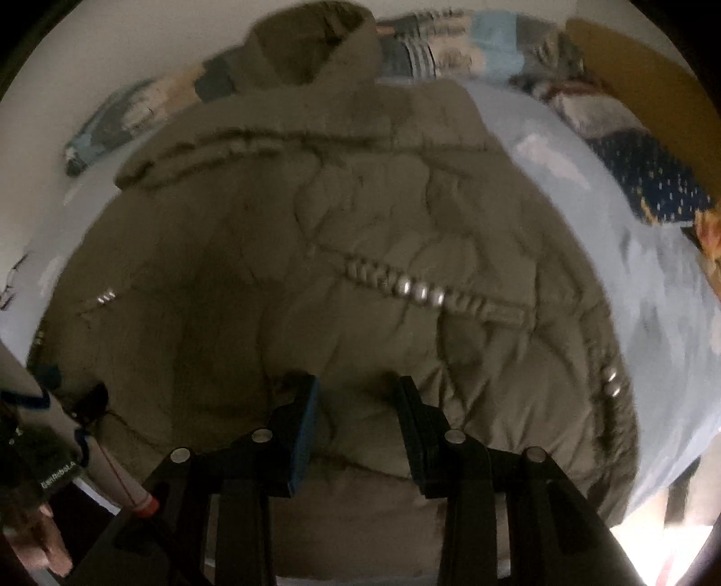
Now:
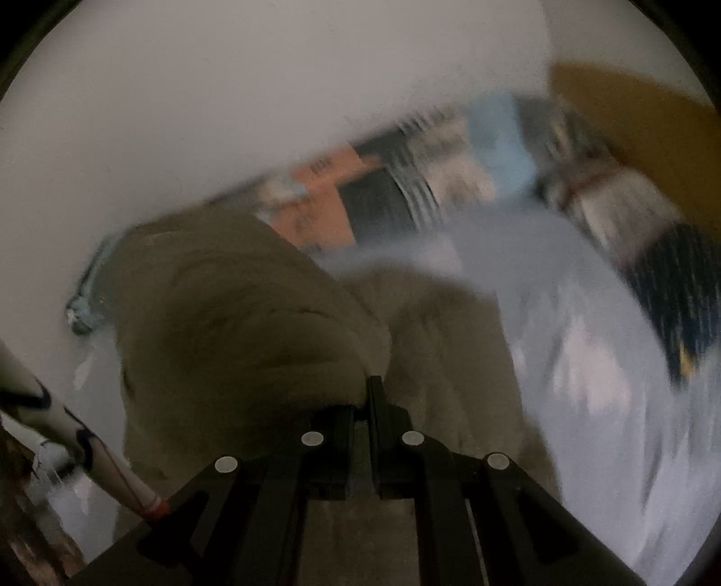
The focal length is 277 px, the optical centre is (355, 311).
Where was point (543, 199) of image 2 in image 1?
[529, 91]
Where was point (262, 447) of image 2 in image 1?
on the gripper
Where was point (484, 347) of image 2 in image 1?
[455, 93]
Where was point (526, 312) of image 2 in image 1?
[495, 119]
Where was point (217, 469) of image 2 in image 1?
on the gripper
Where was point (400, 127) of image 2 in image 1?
[415, 14]
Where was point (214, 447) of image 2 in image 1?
on the gripper
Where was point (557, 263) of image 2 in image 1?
[529, 114]
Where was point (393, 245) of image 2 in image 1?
[392, 81]
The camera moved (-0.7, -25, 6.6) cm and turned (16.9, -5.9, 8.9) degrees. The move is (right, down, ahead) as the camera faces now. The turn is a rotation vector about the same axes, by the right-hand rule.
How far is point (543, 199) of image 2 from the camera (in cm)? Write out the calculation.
Match in image 1: (529, 91)
Lens distortion: too large to triangulate
Depth ≈ 51.7 cm
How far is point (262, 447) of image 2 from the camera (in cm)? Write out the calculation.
Match in image 1: it moves with the camera, so can't triangulate
Depth ≈ 10.1 cm
